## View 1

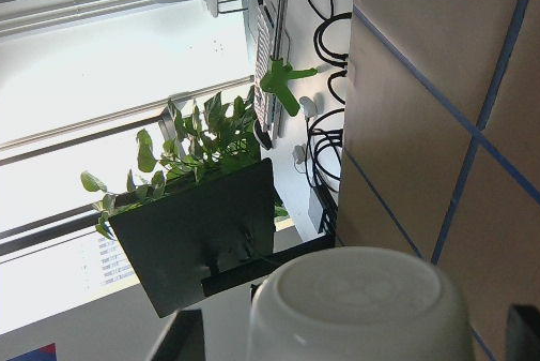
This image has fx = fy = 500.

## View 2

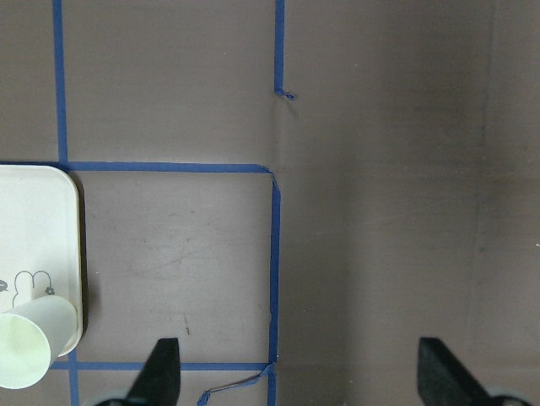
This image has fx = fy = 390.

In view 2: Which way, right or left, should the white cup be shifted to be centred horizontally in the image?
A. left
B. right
B
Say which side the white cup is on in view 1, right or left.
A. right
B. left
A
